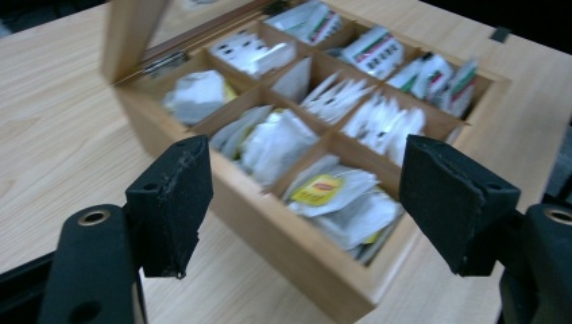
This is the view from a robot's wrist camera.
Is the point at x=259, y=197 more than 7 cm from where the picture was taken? yes
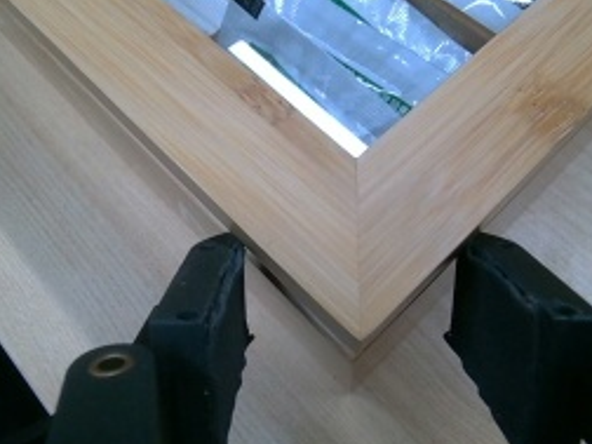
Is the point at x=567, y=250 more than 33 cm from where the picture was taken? no
